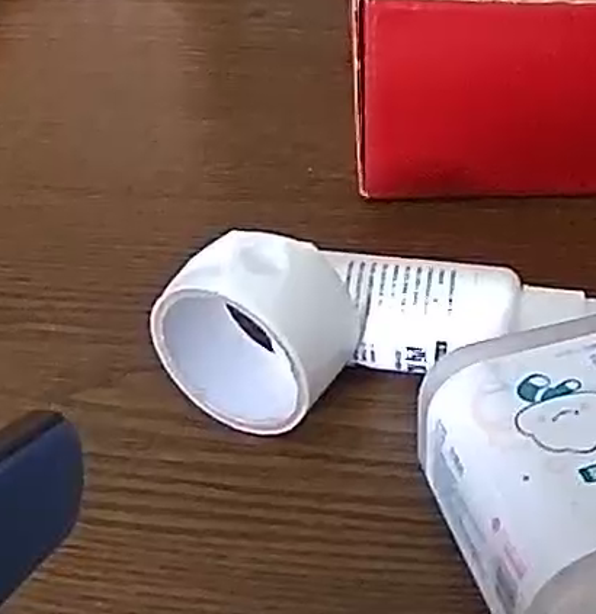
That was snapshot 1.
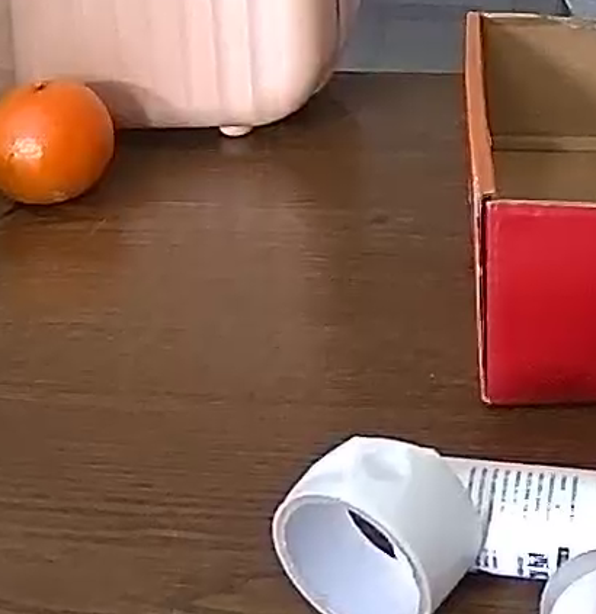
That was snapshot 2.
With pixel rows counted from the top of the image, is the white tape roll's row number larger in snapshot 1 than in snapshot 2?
No.
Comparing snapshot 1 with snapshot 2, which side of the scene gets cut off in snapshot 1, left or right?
Left.
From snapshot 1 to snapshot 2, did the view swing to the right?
No.
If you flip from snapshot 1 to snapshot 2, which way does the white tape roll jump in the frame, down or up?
Down.
